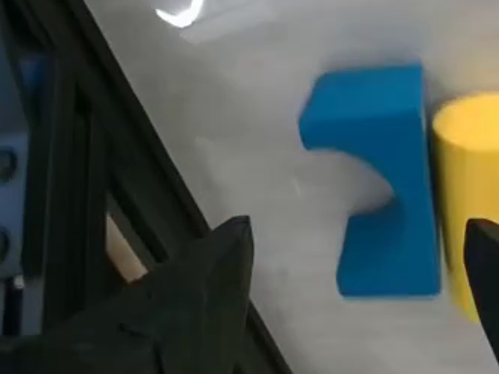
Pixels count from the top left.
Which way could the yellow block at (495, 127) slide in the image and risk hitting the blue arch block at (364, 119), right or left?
left
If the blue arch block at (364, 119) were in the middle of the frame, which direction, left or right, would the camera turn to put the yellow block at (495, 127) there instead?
right
